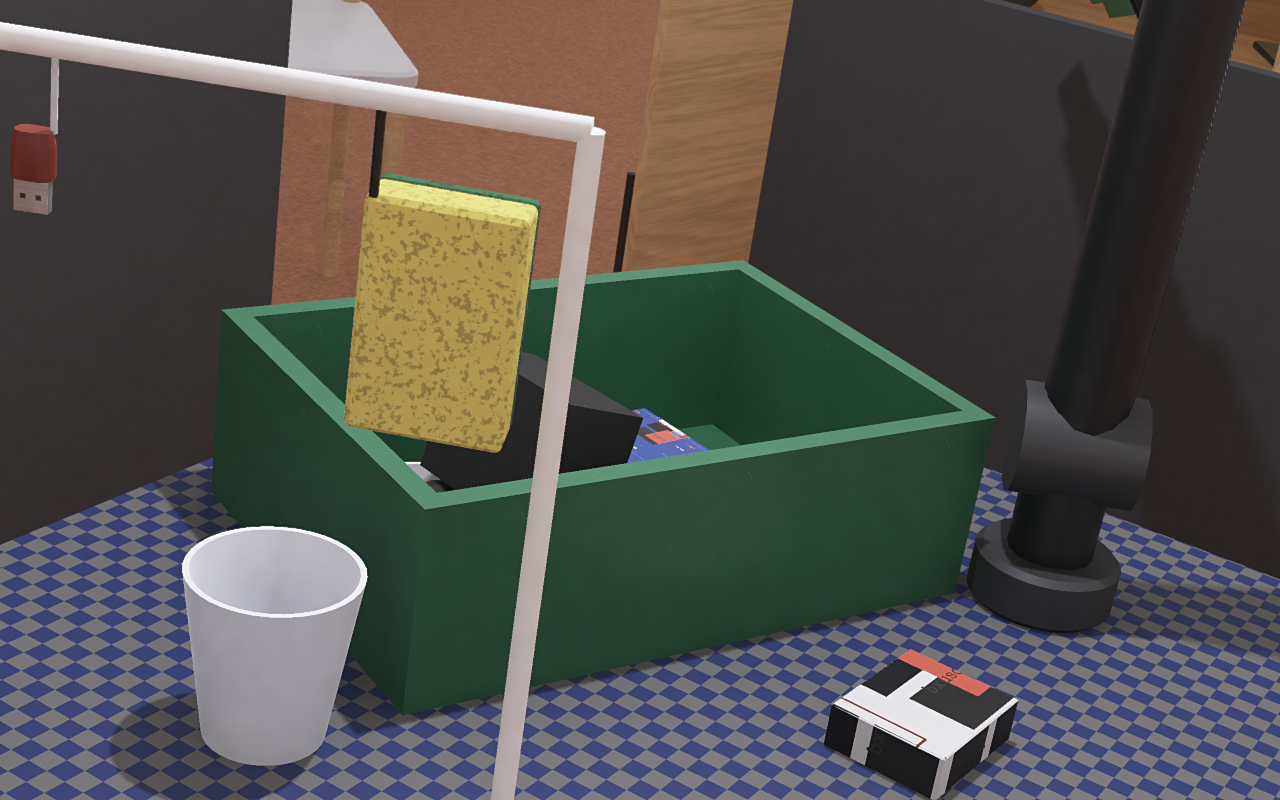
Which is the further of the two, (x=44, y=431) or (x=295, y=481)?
(x=44, y=431)

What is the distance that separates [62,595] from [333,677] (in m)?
0.21

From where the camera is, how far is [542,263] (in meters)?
3.52

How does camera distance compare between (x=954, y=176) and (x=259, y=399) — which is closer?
(x=259, y=399)

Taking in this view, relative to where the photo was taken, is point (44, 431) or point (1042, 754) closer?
point (1042, 754)

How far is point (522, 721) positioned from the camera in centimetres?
75.0

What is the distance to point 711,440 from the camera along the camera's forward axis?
1.39 meters

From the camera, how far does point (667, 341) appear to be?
1.36m

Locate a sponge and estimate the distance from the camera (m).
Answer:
[440, 312], 0.687 m

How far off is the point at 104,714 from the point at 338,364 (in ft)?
0.97

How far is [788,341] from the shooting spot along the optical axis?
132.8 cm

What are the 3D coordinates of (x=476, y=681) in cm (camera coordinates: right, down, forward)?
(-8.6, 14.7, 105.1)

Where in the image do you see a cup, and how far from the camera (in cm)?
(264,656), 94.0 cm

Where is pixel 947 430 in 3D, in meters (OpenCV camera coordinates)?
(0.179, 0.018, 1.172)

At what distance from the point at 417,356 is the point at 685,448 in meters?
0.52

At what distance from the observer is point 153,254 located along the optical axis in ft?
5.34

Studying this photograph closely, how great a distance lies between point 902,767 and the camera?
103.5cm

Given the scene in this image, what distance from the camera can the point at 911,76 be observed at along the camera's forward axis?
1705 mm

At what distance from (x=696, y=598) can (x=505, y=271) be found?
1.540ft
